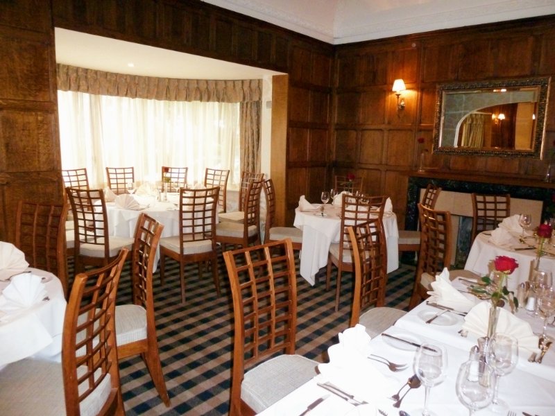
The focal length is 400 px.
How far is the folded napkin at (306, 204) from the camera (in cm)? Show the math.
Opposite edges: (298, 206), (317, 206)
Physical size ≈ 20.2 cm
Size in the image = 317 − 298 = 19 px
Depth = focal length × physical size ÷ size in the image = 400 × 20.2 ÷ 19 = 425.3 cm
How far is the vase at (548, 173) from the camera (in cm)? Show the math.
Opposite edges: (550, 163), (547, 182)
Physical size ≈ 18.3 cm
Size in the image = √((550 − 547)² + (182 − 163)²) = 19 px
Depth = focal length × physical size ÷ size in the image = 400 × 18.3 ÷ 19 = 385.3 cm
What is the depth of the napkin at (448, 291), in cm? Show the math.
Opposite edges: (435, 276), (469, 310)
Physical size ≈ 22.0 cm
Size in the image = √((469 − 435)² + (310 − 276)²) = 48 px
Depth = focal length × physical size ÷ size in the image = 400 × 22.0 ÷ 48 = 183.3 cm
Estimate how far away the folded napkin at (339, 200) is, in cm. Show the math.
Opposite edges: (343, 190), (336, 206)
Physical size ≈ 18.5 cm
Size in the image = √((343 − 336)² + (206 − 190)²) = 17 px
Depth = focal length × physical size ÷ size in the image = 400 × 18.5 ÷ 17 = 435.3 cm
